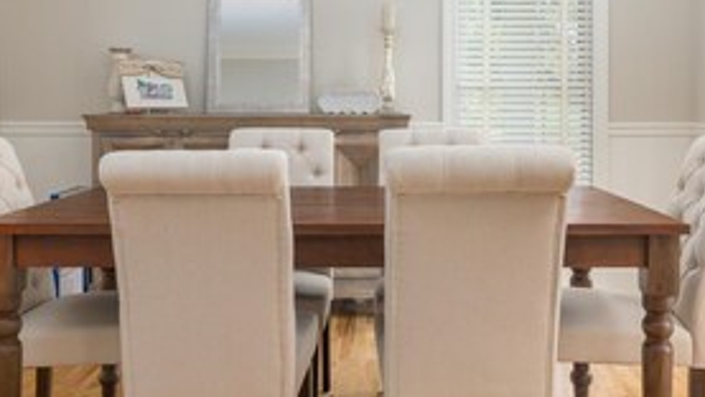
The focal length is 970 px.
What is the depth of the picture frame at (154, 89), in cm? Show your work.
Edge pixels: (122, 93), (186, 92)
Actual span ≈ 32.9 cm
Apparent span = √((186 - 122)² + (93 - 92)²) = 64 px
Distance from the camera = focal length · actual span / apparent span = 970 · 32.9 / 64 = 498.6 cm
